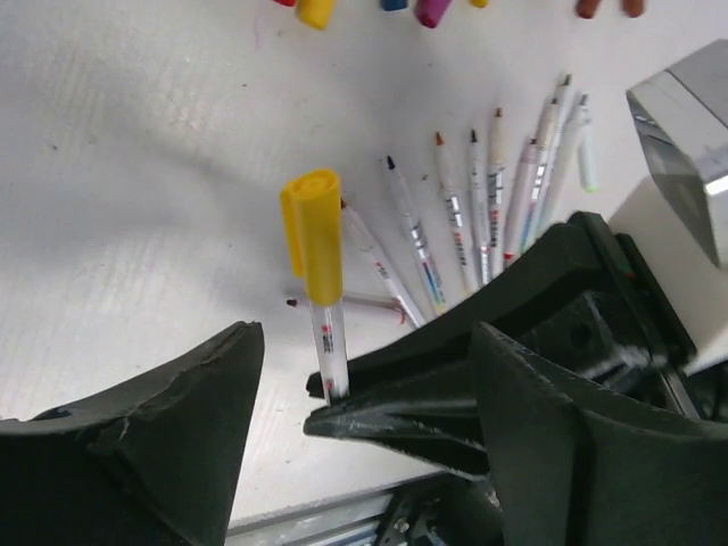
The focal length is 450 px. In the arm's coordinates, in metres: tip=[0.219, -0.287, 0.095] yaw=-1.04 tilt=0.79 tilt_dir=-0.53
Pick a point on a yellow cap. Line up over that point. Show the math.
Yellow cap: at (312, 196)
Spot straight below the gripper: (253, 253)
Error right in the image ~ -0.025 m (measured parallel to the ground, though from here the point appears right of the landing spot)
Error up in the image ~ 0.055 m
Image right, in the arm's axes = (cos(yaw), sin(yaw)) = (cos(-1.04), sin(-1.04)) = (0.506, -0.862)
Image up, in the arm's axes = (-sin(yaw), cos(yaw)) = (0.862, 0.506)
Move = error right * image right + error up * image up = -0.025 * (0.506, -0.862) + 0.055 * (0.862, 0.506) = (0.035, 0.049) m
Goal = tip + move = (0.219, -0.287) + (0.035, 0.049) = (0.254, -0.238) m
Length of the move = sqrt(0.035**2 + 0.049**2) = 0.060 m
Lined up to begin with (within 0.02 m)? 0.060 >= 0.02, so no
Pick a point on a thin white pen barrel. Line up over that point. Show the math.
Thin white pen barrel: at (327, 319)
Spot straight below the gripper: (253, 253)
Error right in the image ~ -0.015 m (measured parallel to the ground, though from here the point appears right of the landing spot)
Error up in the image ~ 0.012 m (measured parallel to the ground, though from here the point appears below the landing spot)
Image right, in the arm's axes = (cos(yaw), sin(yaw)) = (cos(-1.04), sin(-1.04)) = (0.506, -0.862)
Image up, in the arm's axes = (-sin(yaw), cos(yaw)) = (0.862, 0.506)
Move = error right * image right + error up * image up = -0.015 * (0.506, -0.862) + 0.012 * (0.862, 0.506) = (0.003, 0.019) m
Goal = tip + move = (0.219, -0.287) + (0.003, 0.019) = (0.222, -0.268) m
Length of the move = sqrt(0.003**2 + 0.019**2) = 0.019 m
Lined up to begin with (within 0.02 m)? 0.019 < 0.02, so yes
